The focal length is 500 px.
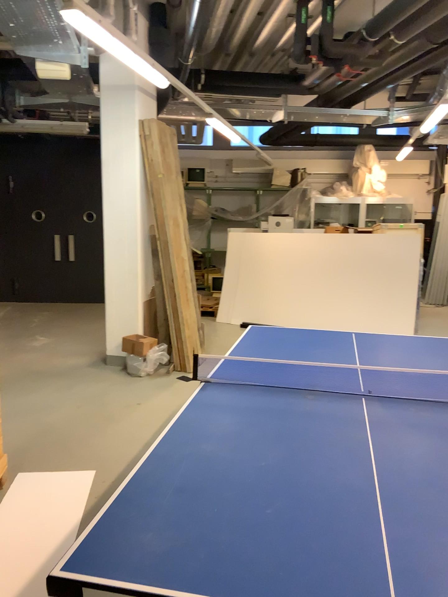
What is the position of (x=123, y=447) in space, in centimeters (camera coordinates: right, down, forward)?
(-67, 105, 337)

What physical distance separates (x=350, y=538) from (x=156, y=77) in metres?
3.83

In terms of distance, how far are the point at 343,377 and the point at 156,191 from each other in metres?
3.19

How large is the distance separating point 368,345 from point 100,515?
215 cm

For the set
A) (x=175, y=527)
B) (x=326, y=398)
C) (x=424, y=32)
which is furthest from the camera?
(x=424, y=32)

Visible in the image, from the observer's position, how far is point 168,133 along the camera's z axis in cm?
494

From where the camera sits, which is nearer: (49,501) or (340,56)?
(49,501)

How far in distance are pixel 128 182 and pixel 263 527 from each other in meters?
4.07

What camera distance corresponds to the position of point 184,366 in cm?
493

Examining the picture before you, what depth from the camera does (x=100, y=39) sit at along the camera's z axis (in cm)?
317

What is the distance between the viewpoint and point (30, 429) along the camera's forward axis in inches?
141

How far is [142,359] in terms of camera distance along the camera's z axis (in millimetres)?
4898

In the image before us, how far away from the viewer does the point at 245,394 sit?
88.6 inches

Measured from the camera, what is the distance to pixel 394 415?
6.59 ft

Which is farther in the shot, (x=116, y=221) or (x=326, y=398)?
(x=116, y=221)

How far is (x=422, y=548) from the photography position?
122cm

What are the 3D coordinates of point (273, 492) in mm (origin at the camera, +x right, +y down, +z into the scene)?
(146, 583, 1449)

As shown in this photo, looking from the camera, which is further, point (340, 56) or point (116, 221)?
point (116, 221)

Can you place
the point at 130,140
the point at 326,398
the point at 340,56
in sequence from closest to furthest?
the point at 326,398
the point at 340,56
the point at 130,140

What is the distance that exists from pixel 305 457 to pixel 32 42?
3.61 meters

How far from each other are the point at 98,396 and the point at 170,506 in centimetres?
308

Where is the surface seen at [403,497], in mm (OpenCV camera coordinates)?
(522, 592, 1438)

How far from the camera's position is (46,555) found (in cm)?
223
